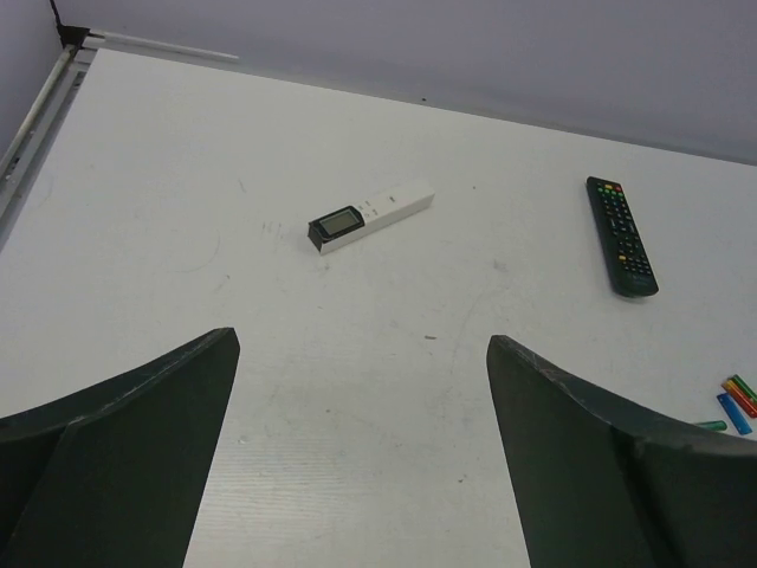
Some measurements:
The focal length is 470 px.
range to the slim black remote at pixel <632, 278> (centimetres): 51.9
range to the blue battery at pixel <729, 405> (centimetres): 48.3
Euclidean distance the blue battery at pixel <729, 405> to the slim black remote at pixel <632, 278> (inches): 6.4
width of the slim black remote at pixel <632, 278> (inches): 1.9
